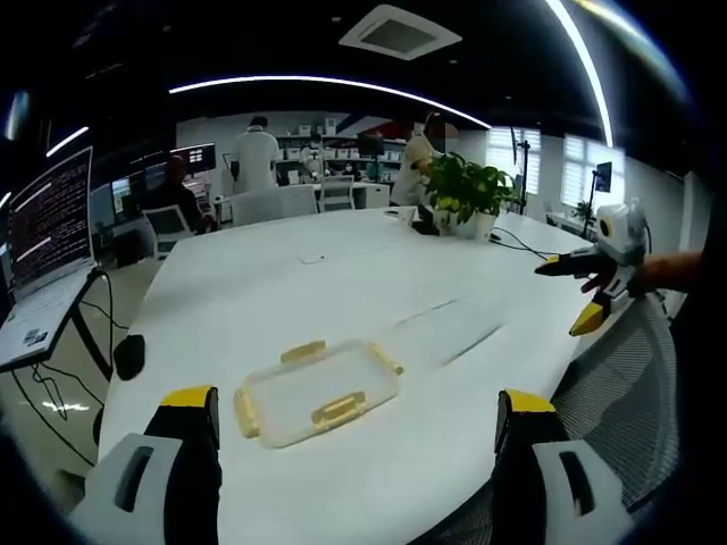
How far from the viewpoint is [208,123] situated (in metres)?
3.978

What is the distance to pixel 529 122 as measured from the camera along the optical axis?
3.775 metres

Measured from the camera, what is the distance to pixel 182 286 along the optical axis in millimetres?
476

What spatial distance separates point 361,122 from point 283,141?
86.35 inches

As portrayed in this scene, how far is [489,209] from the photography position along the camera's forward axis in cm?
77.7

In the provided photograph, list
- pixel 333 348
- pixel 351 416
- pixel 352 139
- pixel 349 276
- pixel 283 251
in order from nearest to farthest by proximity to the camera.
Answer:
pixel 351 416
pixel 333 348
pixel 349 276
pixel 283 251
pixel 352 139

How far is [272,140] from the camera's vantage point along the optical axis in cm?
216.8

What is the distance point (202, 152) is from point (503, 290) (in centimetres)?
359.4

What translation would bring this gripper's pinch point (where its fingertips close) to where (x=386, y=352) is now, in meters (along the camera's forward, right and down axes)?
(0.196, 0.039, 0.048)

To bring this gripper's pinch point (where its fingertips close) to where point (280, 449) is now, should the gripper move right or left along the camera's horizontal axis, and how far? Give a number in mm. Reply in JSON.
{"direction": "left", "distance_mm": 76}

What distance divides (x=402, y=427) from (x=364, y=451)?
4.9 cm

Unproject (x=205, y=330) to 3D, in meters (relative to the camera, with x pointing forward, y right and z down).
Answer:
(0.341, -0.263, 0.085)

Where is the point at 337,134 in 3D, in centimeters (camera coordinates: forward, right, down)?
(541.3, -57.2, -380.4)

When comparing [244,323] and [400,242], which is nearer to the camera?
[244,323]

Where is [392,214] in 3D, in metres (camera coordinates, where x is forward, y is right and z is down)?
(1.204, 0.168, -0.345)

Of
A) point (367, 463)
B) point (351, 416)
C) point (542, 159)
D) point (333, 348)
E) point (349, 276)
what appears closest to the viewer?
point (367, 463)

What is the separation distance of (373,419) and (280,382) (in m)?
0.122

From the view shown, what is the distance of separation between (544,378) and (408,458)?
0.753 feet

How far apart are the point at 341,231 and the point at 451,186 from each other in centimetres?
44.5

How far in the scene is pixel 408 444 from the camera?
196 millimetres

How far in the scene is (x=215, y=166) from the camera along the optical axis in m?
2.598

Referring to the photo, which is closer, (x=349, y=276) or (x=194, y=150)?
(x=349, y=276)

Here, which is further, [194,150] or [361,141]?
[361,141]

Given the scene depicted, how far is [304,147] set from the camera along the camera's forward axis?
492.6cm

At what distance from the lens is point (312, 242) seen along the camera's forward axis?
0.758 m

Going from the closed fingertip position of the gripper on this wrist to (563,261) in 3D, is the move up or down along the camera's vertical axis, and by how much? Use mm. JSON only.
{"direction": "up", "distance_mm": 79}

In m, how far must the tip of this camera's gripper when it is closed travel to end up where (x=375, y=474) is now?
0.134
